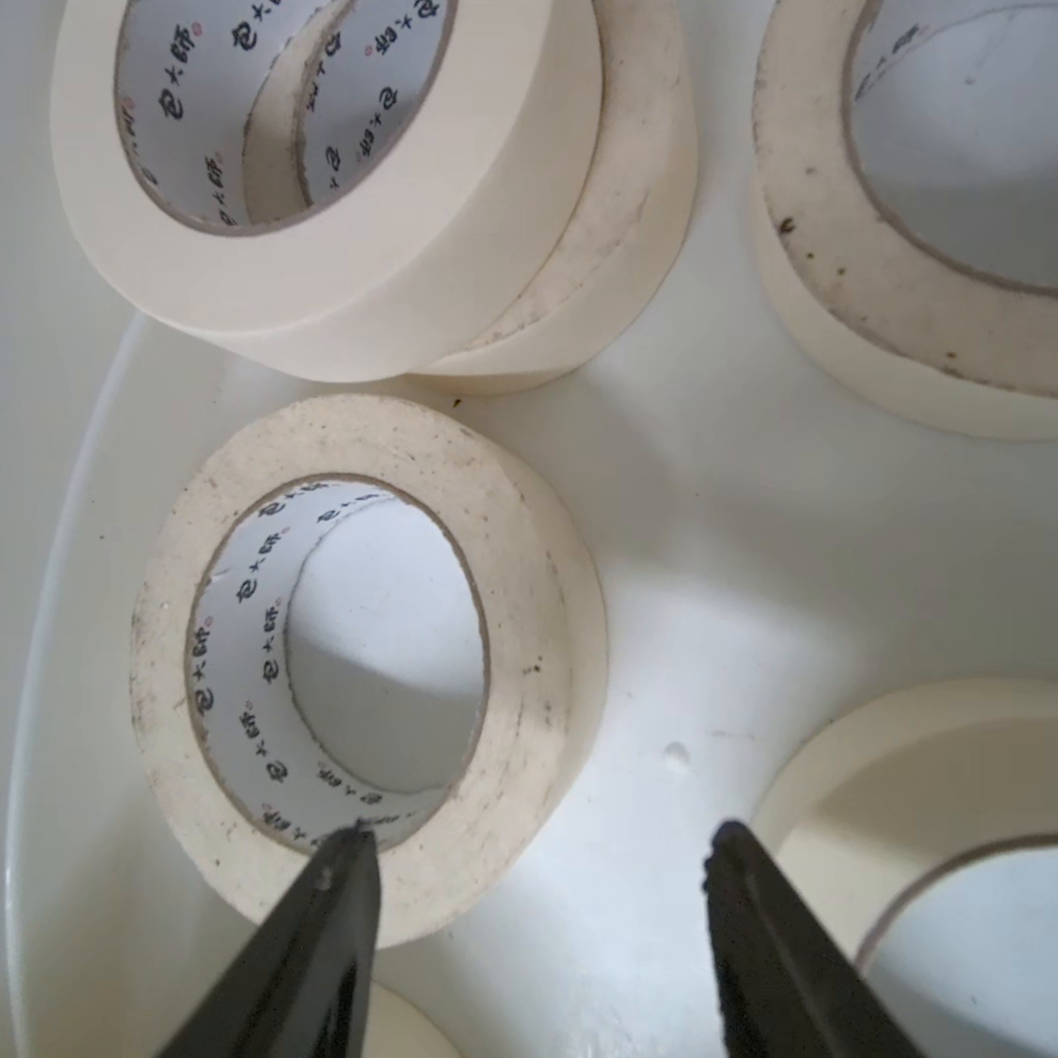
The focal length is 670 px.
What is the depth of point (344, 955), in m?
0.082
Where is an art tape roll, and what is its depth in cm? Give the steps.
Pixel: (257, 792)
Endpoints: (222, 895), (492, 444)
Apparent span = sqrt((492 - 222)^2 + (895 - 444)^2) = 526 px
Physical span ≈ 11.7 cm
Distance from the camera = focal length * physical span / apparent span = 670 * 11.7 / 526 = 14.9 cm
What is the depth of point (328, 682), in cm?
19.4
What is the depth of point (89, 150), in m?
0.140
